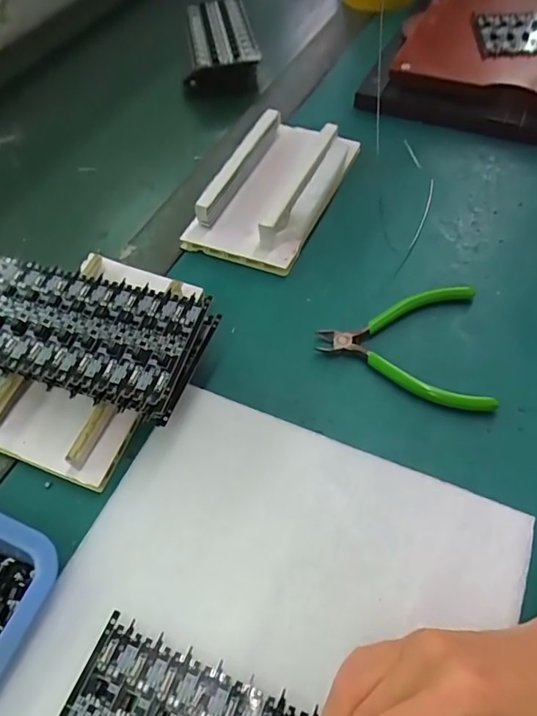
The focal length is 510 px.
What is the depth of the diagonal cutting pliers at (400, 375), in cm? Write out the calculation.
Edges: (316, 333), (498, 406)
Actual size across the view ≈ 13.2 cm
Apparent size = √((498 − 316)² + (406 − 333)²) = 196 px
Distance = focal length × actual size / apparent size = 510 × 13.2 / 196 = 34.3 cm
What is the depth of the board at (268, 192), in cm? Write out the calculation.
Edges: (329, 123), (246, 266)
Actual size across the view ≈ 13.7 cm
Apparent size = √((329 − 246)² + (266 − 123)²) = 165 px
Distance = focal length × actual size / apparent size = 510 × 13.7 / 165 = 42.3 cm
